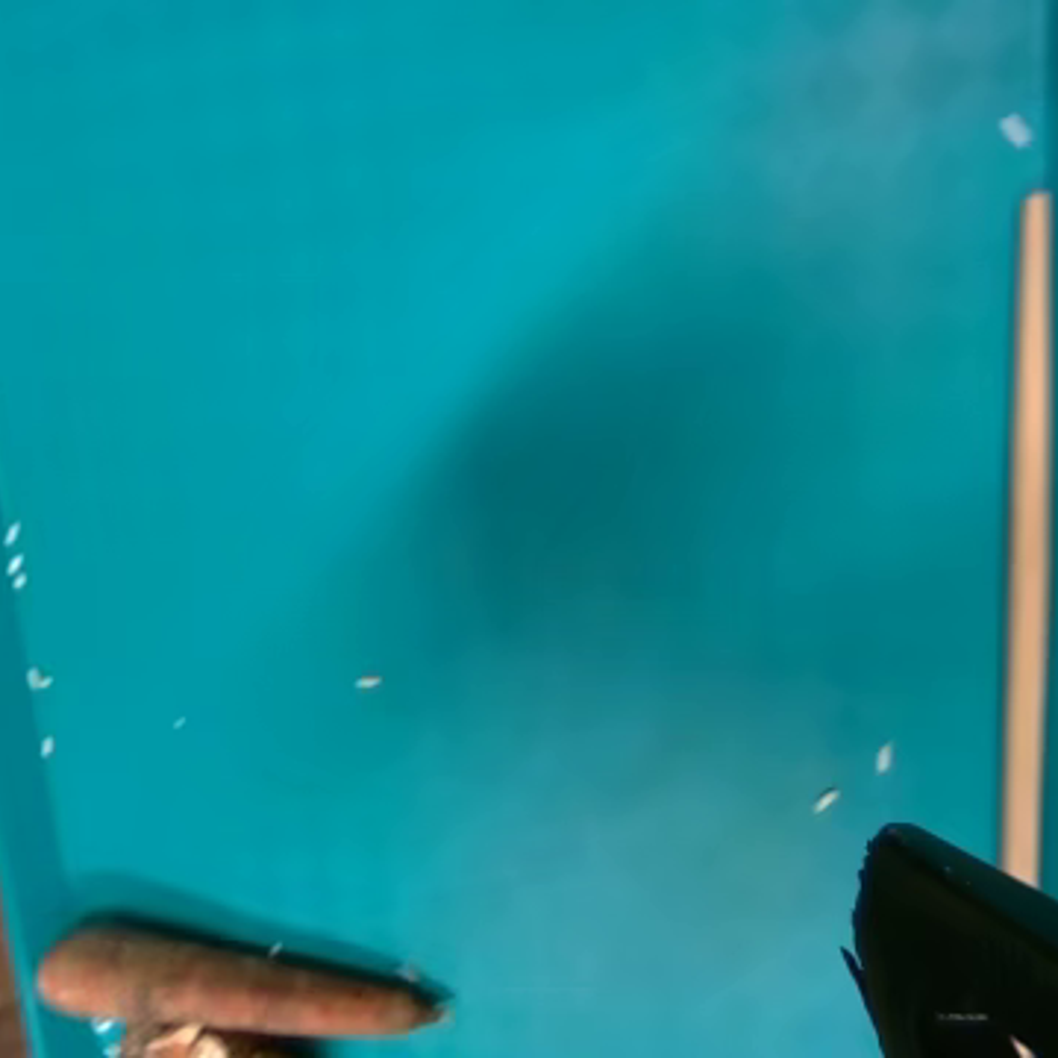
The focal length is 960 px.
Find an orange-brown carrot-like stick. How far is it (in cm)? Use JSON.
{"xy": [136, 974], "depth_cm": 28.2}
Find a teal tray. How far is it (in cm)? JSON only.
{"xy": [456, 377], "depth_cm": 23.6}
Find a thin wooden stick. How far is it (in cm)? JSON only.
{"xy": [1033, 459], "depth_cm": 19.8}
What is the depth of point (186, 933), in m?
0.30
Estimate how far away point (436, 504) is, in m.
0.24
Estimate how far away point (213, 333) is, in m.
0.25
